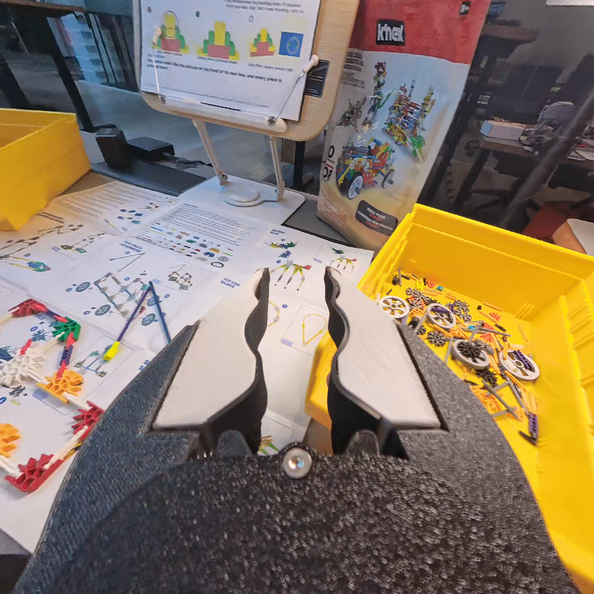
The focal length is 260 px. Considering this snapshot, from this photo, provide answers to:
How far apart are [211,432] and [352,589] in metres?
0.040

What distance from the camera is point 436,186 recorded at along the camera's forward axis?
170.8 centimetres

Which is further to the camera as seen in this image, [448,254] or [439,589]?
[448,254]

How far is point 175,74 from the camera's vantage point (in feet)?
1.298

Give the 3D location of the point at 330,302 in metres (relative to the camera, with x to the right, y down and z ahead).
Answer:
(0.016, 0.002, 0.123)

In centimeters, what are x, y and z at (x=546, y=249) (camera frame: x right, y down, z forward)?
(28.9, -5.6, 29.3)

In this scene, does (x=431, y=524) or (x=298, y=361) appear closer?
(x=431, y=524)

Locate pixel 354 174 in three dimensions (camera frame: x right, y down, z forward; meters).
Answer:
(0.090, -0.191, 0.396)

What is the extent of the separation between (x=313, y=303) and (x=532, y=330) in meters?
0.283

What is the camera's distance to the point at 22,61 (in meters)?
3.708

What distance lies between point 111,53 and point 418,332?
6283 mm

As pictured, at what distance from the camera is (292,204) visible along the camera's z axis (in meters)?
0.530

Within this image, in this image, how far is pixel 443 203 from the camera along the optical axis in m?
2.034

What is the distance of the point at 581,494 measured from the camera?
17.8cm

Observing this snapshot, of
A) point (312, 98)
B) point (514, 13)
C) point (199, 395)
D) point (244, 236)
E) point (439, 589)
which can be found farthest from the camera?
point (514, 13)

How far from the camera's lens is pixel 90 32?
13.074 feet

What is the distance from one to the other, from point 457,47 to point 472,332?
0.297 m

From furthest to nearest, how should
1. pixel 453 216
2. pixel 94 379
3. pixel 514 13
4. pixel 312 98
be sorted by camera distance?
1. pixel 514 13
2. pixel 312 98
3. pixel 453 216
4. pixel 94 379

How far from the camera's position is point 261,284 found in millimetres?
120

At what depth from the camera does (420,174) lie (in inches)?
12.38

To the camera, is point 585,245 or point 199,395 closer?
point 199,395

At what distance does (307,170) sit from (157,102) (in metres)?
2.234

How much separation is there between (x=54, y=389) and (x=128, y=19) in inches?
232.69
